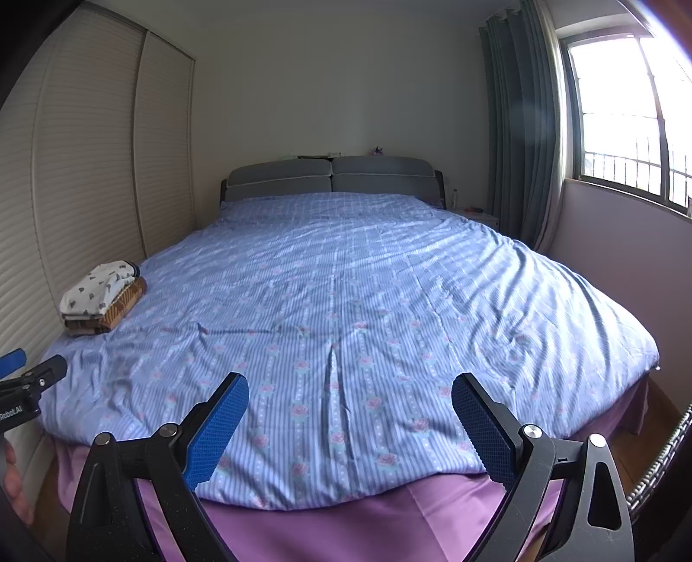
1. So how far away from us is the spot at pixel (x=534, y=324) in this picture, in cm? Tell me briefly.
I'd estimate 46.3 cm.
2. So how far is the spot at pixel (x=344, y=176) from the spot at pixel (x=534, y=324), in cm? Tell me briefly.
190.8 cm
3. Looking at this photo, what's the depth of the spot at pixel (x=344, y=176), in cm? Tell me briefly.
Close to 200.4 cm.
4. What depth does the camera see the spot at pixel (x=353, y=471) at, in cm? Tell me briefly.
Around 25.5 cm.
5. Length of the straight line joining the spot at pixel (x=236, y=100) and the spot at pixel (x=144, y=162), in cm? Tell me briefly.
Approximately 109.5 cm.
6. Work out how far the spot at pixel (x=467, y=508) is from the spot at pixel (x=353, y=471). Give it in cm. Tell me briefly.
About 13.6 cm apart.
